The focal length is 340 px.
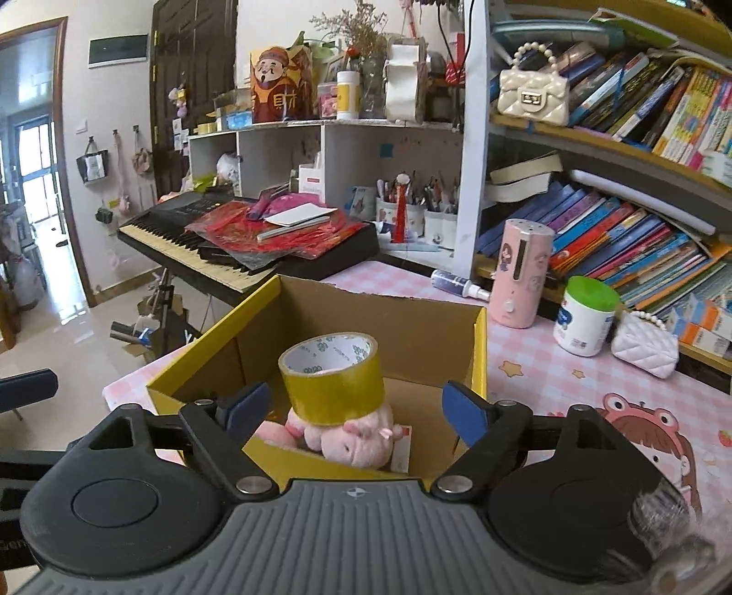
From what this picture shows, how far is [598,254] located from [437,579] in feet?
2.197

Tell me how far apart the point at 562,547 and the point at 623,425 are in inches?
17.12

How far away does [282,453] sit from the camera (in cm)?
18.3

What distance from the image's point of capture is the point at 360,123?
28.31 inches

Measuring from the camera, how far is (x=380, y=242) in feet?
2.663

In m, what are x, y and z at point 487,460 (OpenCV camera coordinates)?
(0.028, 0.033, 0.062)

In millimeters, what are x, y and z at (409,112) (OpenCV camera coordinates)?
(97, -333, 523)

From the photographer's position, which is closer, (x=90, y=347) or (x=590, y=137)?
(x=590, y=137)

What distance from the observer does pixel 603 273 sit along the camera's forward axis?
1.705 feet

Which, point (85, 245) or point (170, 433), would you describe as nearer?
point (170, 433)

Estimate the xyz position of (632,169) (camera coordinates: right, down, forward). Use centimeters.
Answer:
(51.9, -25.0, 43.7)

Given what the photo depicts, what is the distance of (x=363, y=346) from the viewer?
27.2 cm

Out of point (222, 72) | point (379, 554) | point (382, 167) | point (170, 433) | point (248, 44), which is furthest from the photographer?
point (222, 72)

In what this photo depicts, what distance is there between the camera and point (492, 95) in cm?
49.6

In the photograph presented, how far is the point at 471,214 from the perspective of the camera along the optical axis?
572 mm

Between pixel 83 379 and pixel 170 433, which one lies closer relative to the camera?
pixel 170 433

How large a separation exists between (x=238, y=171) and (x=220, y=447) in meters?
1.159

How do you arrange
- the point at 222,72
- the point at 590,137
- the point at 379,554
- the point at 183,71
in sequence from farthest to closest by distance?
the point at 183,71 > the point at 222,72 > the point at 590,137 > the point at 379,554

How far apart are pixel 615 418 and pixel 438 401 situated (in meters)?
0.249

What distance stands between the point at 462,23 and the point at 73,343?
8.157ft

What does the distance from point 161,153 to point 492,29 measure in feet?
7.508

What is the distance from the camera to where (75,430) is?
1077 mm

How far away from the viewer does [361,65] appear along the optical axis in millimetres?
710
